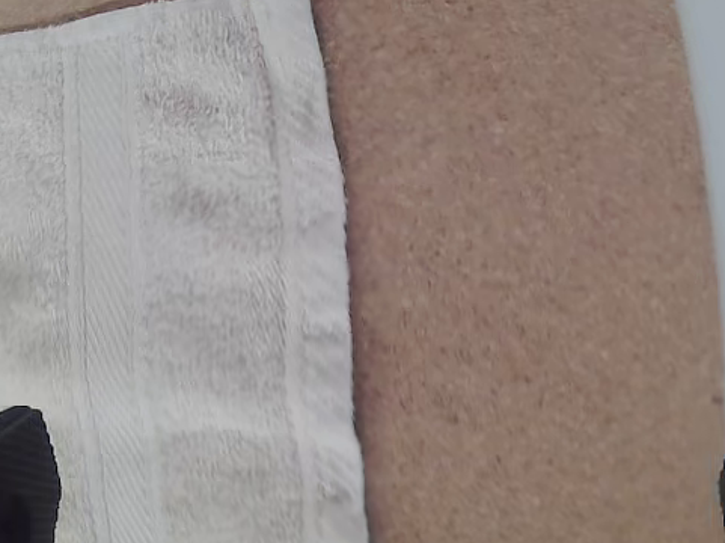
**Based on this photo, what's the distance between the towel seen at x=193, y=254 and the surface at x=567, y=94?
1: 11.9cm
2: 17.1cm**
1

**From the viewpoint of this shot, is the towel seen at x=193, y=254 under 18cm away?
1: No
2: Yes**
1

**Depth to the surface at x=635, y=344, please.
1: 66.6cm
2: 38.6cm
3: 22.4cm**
3

